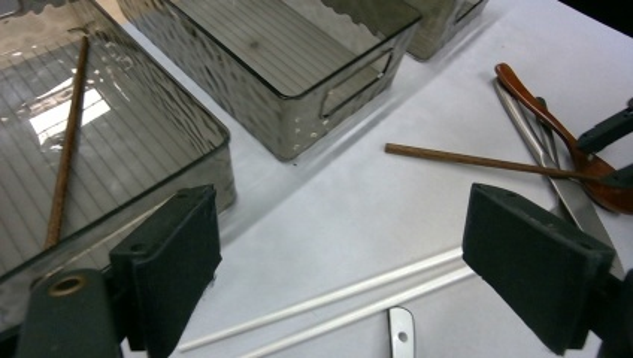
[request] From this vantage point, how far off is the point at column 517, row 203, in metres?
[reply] Its depth is about 0.083 metres.
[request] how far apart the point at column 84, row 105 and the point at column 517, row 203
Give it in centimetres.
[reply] The distance is about 32.1 centimetres.
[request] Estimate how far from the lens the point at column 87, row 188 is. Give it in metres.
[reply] The point at column 87, row 188 sits about 0.236 metres away.
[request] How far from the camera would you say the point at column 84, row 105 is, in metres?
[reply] Roughly 0.273 metres from the viewpoint.
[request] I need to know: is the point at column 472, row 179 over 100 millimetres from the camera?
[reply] yes
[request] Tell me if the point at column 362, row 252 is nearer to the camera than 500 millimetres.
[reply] yes
